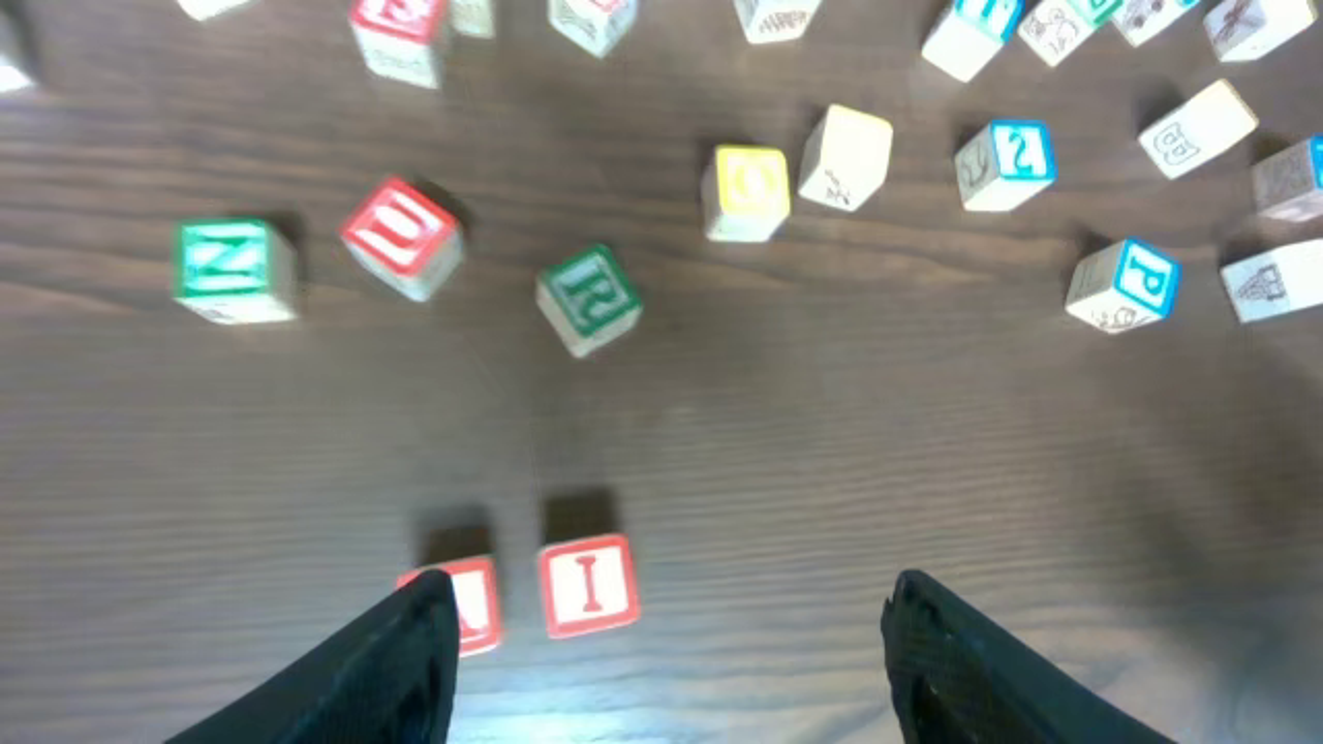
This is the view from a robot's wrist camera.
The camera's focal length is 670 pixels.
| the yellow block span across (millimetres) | 38 |
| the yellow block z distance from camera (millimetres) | 278 |
